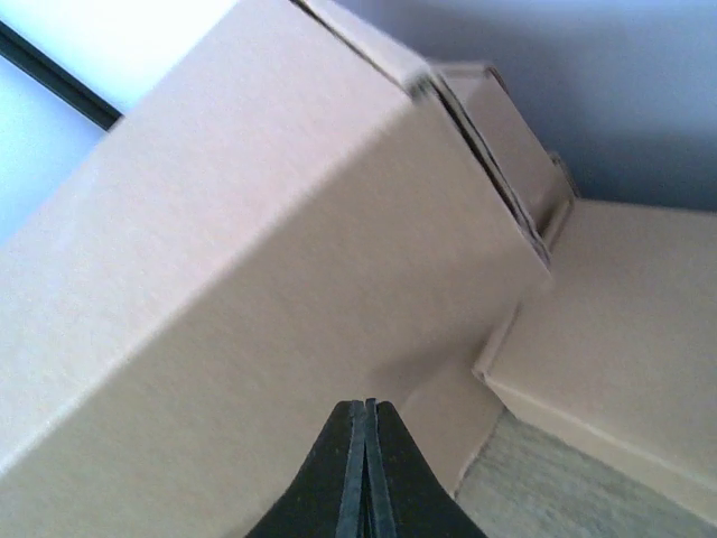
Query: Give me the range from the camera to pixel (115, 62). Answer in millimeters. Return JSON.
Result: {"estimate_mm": 455}
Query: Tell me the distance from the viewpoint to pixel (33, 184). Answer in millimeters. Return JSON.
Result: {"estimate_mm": 585}
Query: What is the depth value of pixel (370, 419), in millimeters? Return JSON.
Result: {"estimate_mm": 82}
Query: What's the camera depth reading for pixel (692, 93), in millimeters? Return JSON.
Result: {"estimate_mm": 161}
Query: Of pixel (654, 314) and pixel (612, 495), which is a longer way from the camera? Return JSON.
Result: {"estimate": "pixel (612, 495)"}
